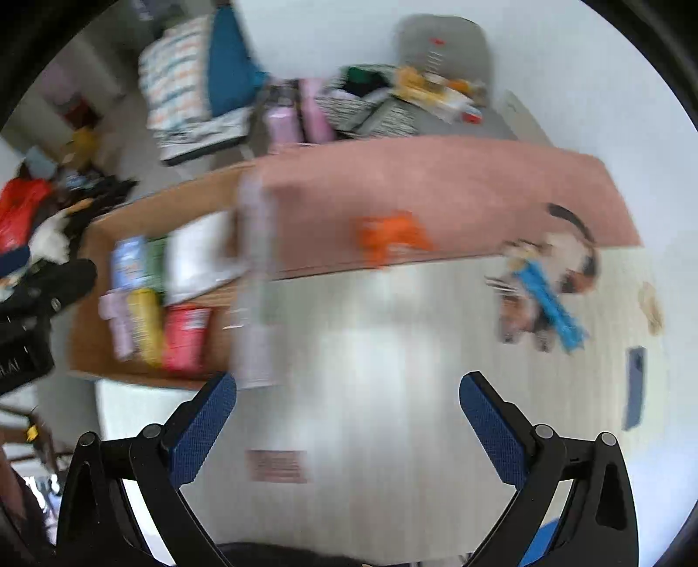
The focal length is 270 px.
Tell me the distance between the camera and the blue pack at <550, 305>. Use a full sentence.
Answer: The depth of the blue pack at <550, 305> is 315 millimetres.
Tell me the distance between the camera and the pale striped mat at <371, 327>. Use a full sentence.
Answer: The depth of the pale striped mat at <371, 327> is 339 millimetres.
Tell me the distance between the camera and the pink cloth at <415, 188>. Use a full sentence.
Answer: The depth of the pink cloth at <415, 188> is 389 millimetres.
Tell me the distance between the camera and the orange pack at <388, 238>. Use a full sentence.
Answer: The depth of the orange pack at <388, 238> is 340 millimetres.
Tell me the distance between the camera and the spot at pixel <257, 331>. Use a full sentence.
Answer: The depth of the spot at pixel <257, 331> is 257 millimetres.
